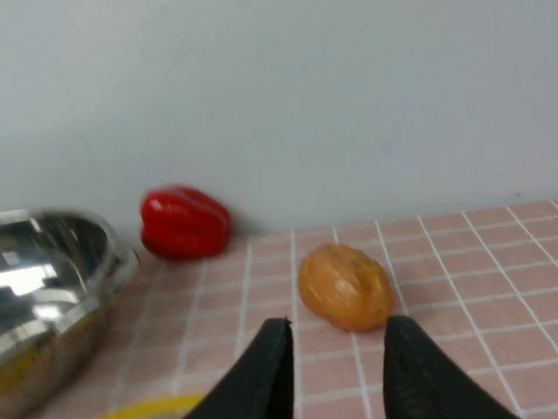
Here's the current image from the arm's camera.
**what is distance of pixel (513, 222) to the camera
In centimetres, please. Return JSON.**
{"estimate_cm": 52.9}

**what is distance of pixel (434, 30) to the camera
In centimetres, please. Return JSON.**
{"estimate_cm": 51.0}

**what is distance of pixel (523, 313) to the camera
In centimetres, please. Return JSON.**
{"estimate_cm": 40.2}

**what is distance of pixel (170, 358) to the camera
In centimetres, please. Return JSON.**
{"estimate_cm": 44.7}

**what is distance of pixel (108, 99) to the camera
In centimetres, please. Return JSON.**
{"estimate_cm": 56.0}

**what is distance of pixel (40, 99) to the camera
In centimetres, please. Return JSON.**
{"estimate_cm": 56.5}

